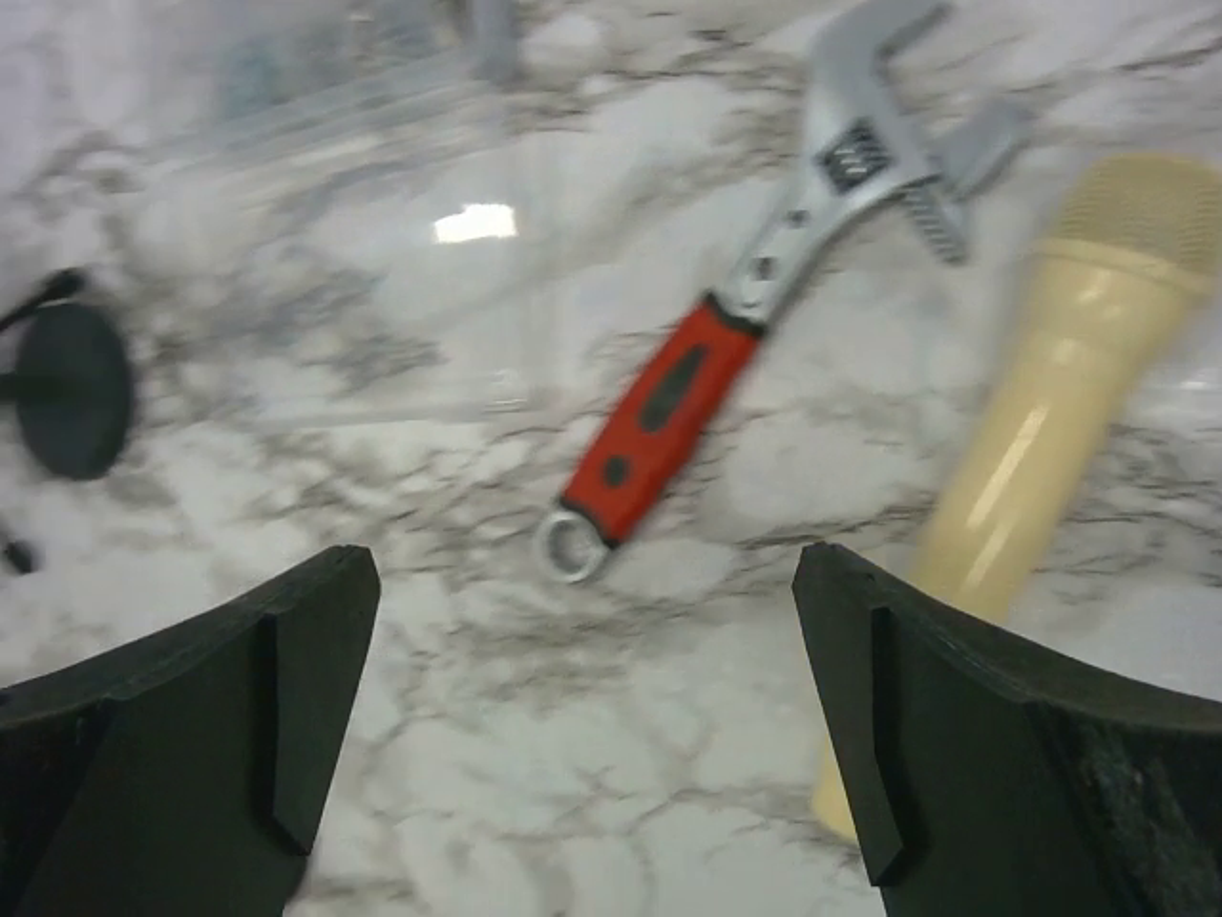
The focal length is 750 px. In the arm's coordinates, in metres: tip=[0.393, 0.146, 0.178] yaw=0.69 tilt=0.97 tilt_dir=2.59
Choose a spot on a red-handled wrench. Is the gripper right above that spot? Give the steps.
Red-handled wrench: at (690, 392)
Going straight down, the gripper lands at: (775, 520)
Error right in the picture ≈ -0.028 m
Error up in the picture ≈ 0.049 m
Picture right, in the arm's axes = (cos(yaw), sin(yaw)) = (cos(0.69), sin(0.69)) = (0.771, 0.637)
Picture up, in the arm's axes = (-sin(yaw), cos(yaw)) = (-0.637, 0.771)
Move = error right × picture right + error up × picture up = -0.028 × (0.771, 0.637) + 0.049 × (-0.637, 0.771) = (-0.053, 0.020) m
Goal = tip + move = (0.393, 0.146) + (-0.053, 0.020) = (0.340, 0.166) m
Length of the move = √((-0.053)² + 0.020²) = 0.057 m
Lined up (within 0.02 m)? 0.057 ≥ 0.02, so no
